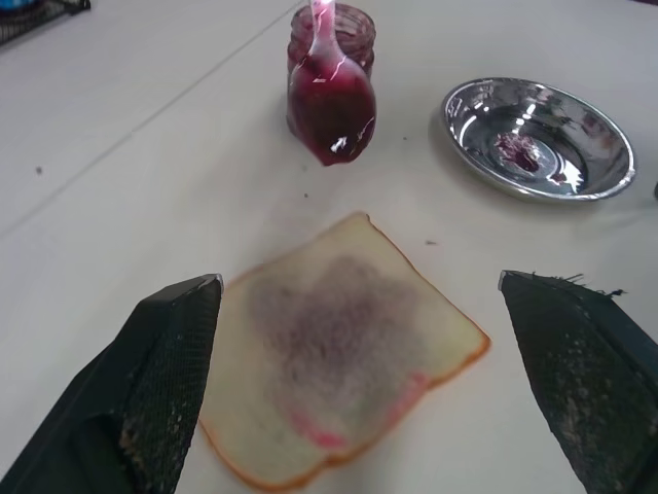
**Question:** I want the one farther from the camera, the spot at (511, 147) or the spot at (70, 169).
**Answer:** The spot at (511, 147) sits farther back.

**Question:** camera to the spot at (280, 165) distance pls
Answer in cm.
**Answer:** Depth: 27.9cm.

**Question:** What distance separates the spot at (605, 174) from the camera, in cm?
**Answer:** I'd estimate 27.9cm.

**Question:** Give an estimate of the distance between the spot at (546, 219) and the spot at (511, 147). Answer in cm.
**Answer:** My estimate is 7.0cm.

